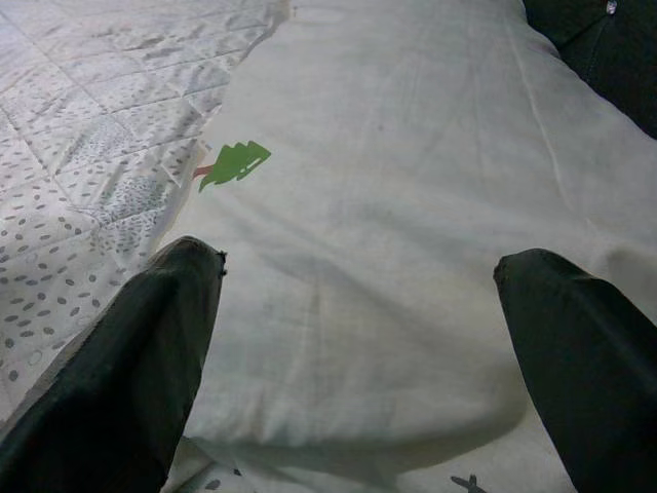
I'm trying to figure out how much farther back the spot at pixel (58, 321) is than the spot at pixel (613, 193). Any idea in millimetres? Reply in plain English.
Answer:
From the camera, the spot at pixel (58, 321) is more distant than the spot at pixel (613, 193) by 125 mm.
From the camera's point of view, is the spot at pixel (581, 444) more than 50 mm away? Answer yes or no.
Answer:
Yes.
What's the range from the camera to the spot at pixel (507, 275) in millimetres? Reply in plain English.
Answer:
The distance between the lens and the spot at pixel (507, 275) is 99 mm.
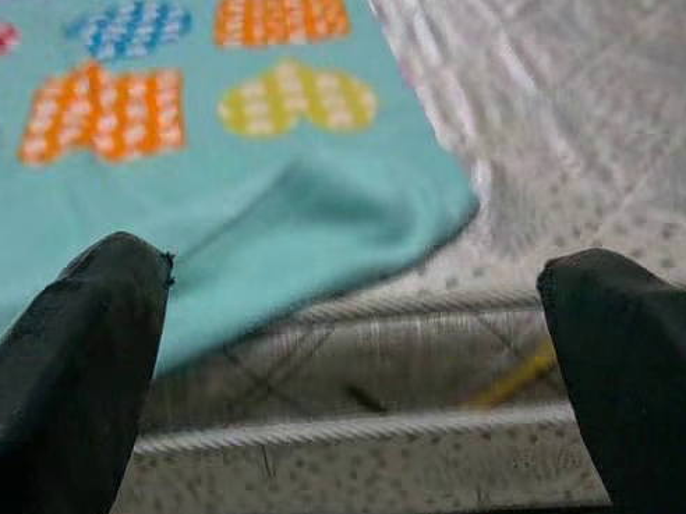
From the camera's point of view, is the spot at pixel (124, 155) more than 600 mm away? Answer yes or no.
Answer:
No.
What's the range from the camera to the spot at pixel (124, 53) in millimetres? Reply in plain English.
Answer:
The distance between the lens and the spot at pixel (124, 53) is 528 mm.
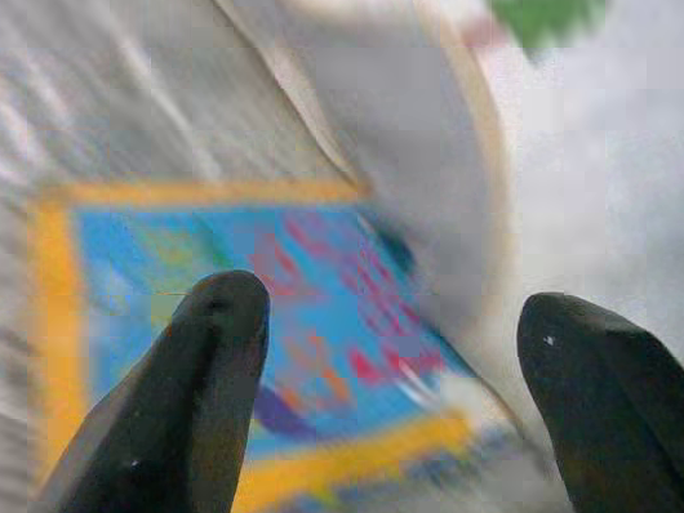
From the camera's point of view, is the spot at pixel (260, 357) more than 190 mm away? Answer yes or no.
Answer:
No.
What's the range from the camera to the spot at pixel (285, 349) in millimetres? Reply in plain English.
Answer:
The distance between the lens and the spot at pixel (285, 349) is 212 mm.
